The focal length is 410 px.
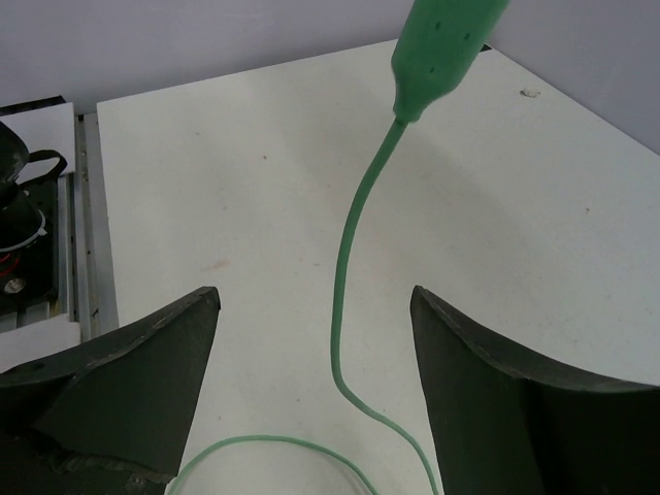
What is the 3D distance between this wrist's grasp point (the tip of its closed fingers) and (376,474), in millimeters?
219

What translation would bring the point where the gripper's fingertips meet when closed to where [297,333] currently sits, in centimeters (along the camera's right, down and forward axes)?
(-2.5, 5.9, 23.0)

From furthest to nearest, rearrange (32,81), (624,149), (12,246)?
(32,81) → (624,149) → (12,246)

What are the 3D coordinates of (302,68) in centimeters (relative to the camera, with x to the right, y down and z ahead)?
(-4.9, -32.7, 71.0)

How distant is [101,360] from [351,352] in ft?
0.990

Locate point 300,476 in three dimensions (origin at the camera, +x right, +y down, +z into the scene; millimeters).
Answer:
(-22, 168, 302)

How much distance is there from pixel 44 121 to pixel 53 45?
0.361 ft

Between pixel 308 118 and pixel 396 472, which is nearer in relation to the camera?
pixel 396 472

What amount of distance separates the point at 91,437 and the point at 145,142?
0.584 metres

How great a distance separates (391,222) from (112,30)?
1.714 ft

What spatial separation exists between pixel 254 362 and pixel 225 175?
26.8 cm

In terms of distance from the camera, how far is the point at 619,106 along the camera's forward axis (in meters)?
0.575

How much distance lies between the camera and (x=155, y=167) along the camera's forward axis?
21.26 inches

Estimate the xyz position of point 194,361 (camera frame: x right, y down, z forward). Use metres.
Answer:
(-0.042, 0.034, 0.125)

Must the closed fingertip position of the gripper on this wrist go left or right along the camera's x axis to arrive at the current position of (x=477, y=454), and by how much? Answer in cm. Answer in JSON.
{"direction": "right", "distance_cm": 3.8}

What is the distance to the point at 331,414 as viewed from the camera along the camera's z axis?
1.089 ft

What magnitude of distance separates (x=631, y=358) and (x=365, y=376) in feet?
0.789

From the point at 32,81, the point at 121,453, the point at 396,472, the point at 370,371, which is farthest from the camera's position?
the point at 32,81

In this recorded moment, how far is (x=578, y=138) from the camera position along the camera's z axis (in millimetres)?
569

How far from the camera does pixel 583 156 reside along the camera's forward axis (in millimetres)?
543

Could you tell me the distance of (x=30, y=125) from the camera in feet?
1.975

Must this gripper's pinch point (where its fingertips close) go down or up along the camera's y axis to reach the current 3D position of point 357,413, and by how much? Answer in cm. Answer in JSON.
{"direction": "down", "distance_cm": 11.5}

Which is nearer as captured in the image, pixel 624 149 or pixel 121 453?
pixel 121 453

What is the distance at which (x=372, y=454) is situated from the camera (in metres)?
0.311

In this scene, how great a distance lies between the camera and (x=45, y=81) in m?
0.621

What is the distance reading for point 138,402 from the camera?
3.49 inches

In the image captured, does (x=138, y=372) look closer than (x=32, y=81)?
Yes
